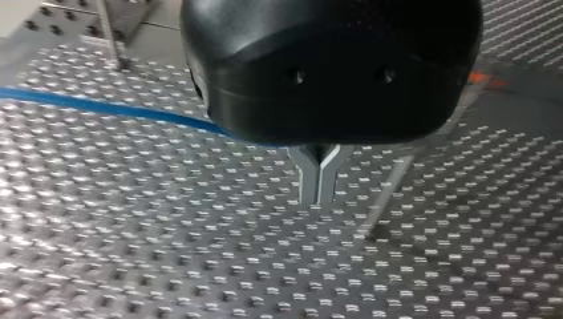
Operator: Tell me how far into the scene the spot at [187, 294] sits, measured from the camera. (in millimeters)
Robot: Looks like 290 mm.
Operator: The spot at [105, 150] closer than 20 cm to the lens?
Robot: no
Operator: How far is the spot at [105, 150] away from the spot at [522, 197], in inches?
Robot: Around 15.0 in.
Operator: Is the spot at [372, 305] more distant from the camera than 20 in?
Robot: no
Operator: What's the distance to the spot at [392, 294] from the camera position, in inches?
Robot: Looks like 12.0 in.
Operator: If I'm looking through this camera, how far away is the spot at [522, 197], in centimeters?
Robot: About 37.4 cm.
